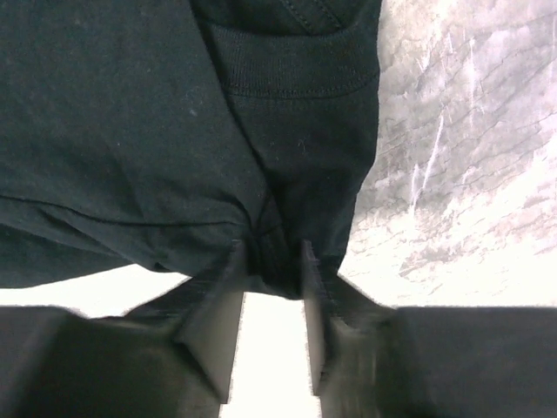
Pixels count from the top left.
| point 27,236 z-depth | 17.3 centimetres |
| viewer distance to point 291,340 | 21.1 centimetres |
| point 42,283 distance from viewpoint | 18.9 centimetres |
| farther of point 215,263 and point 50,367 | point 215,263 |
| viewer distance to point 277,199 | 14.8 centimetres |
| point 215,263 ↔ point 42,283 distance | 13.7 centimetres |
